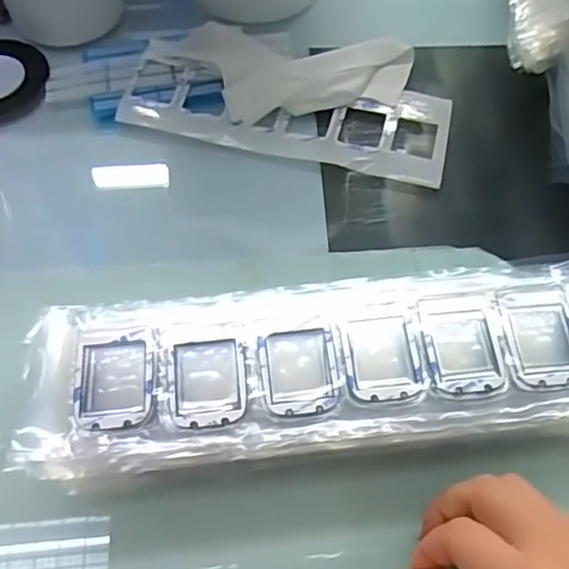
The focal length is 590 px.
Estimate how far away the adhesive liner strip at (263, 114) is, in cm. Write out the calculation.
Edges: (142, 59), (450, 123)
Physical size ≈ 22.8 cm
Size in the image = sqrt((450 - 142)^2 + (123 - 59)^2) = 315 px
Distance = focal length * physical size / size in the image = 590 * 22.8 / 315 = 42.7 cm
